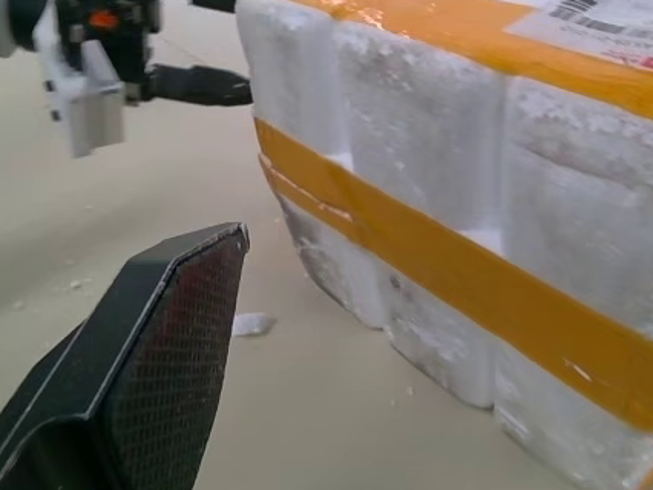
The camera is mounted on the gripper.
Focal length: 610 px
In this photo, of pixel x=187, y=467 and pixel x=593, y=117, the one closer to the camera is pixel x=187, y=467.
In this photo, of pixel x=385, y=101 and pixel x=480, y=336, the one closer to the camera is pixel x=385, y=101.
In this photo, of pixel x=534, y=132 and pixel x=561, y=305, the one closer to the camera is pixel x=534, y=132.
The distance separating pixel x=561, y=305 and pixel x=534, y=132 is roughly 6.5 cm.
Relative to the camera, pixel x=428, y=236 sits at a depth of 24.8 cm.
